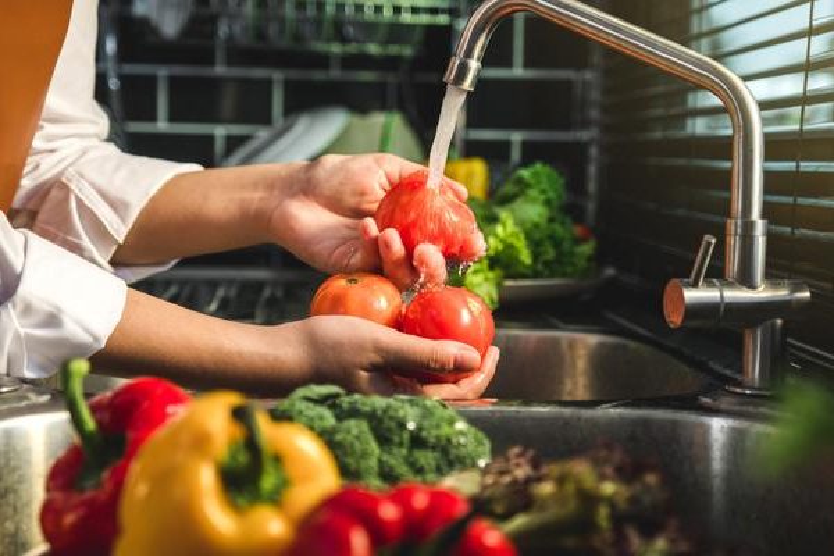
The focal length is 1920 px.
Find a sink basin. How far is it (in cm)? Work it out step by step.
Position in the image: (585, 369)
Endpoints: (499, 363), (713, 385)
Span in the image = sqrt((713 - 499)**2 + (385 - 363)**2) = 215 px
Actual span ~ 18.1 cm
Depth = focal length * actual span / span in the image = 1920 * 18.1 / 215 = 161.6 cm
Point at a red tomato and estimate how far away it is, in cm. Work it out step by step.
Position in the image: (430, 218)
Endpoints: (387, 193), (483, 248)
Span in the image = sqrt((483 - 387)**2 + (248 - 193)**2) = 111 px
Actual span ~ 8.0 cm
Depth = focal length * actual span / span in the image = 1920 * 8.0 / 111 = 138.4 cm
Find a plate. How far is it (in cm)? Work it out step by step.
Position in the image: (293, 138)
Endpoints: (224, 164), (349, 117)
Span in the image = sqrt((349 - 224)**2 + (164 - 117)**2) = 134 px
Actual span ~ 15.4 cm
Depth = focal length * actual span / span in the image = 1920 * 15.4 / 134 = 220.7 cm
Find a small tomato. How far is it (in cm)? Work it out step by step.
Position in the image: (449, 323)
Endpoints: (405, 310), (494, 335)
Span in the image = sqrt((494 - 405)**2 + (335 - 310)**2) = 92 px
Actual span ~ 6.5 cm
Depth = focal length * actual span / span in the image = 1920 * 6.5 / 92 = 135.7 cm
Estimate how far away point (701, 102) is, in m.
1.690
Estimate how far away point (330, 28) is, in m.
2.438
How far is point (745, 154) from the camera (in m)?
1.245
